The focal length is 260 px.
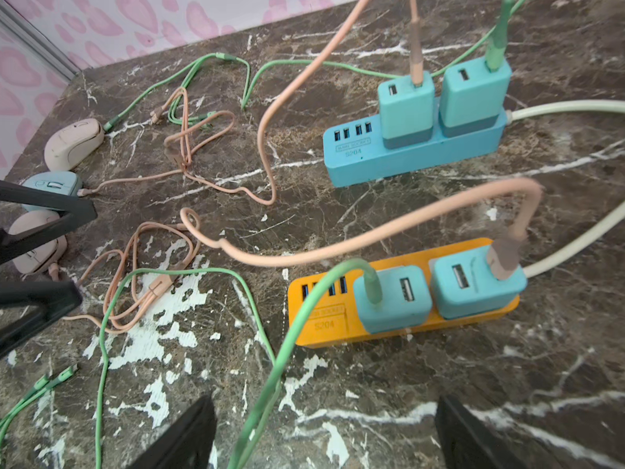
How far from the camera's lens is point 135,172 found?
0.403m

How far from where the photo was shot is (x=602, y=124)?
0.701 feet

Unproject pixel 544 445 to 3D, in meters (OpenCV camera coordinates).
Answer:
(0.143, 0.121, 0.154)

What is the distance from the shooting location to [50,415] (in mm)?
281

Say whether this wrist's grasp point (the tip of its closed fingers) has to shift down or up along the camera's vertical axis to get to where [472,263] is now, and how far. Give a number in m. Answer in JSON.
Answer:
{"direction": "up", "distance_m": 0.036}

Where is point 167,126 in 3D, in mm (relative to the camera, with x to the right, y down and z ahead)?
(-228, -160, 425)

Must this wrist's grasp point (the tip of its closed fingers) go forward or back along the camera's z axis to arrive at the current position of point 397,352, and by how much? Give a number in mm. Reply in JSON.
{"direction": "forward", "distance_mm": 105}

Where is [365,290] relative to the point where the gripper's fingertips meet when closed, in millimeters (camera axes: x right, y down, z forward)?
(23, -23, 43)

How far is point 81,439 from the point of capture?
259mm

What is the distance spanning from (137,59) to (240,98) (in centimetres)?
34.5

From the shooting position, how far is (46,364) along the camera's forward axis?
31.0cm

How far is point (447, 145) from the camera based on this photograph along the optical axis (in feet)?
0.739

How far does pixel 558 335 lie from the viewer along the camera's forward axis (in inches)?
6.75

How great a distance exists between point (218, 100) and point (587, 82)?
17.30 inches

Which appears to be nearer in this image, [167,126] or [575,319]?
[575,319]

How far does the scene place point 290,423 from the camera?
0.673ft

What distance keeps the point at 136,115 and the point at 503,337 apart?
0.587 m

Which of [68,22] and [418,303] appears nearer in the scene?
[418,303]

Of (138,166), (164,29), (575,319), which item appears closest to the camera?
(575,319)

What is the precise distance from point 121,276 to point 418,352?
339mm

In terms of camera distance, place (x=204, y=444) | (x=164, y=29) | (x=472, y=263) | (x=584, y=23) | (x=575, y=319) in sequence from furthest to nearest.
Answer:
(x=164, y=29) → (x=584, y=23) → (x=575, y=319) → (x=472, y=263) → (x=204, y=444)

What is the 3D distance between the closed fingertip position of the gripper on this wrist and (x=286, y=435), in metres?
0.145

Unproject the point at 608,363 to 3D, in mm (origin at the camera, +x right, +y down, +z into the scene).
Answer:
(189, 77, 158)

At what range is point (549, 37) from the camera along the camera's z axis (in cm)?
26.4

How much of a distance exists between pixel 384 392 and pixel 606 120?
0.283 m

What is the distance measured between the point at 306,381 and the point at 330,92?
1.013ft
